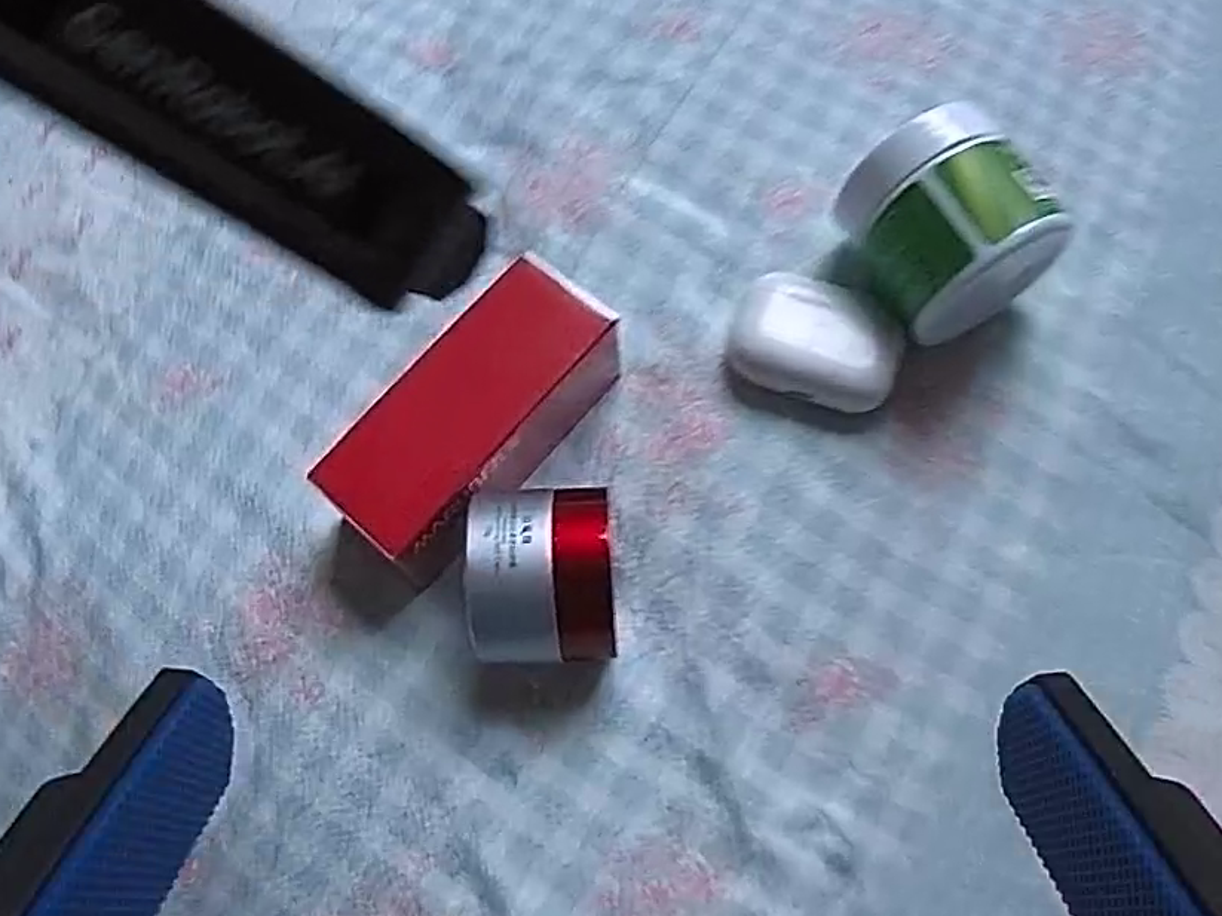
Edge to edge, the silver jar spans 4.2cm.
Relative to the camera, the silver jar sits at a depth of 25.0cm.
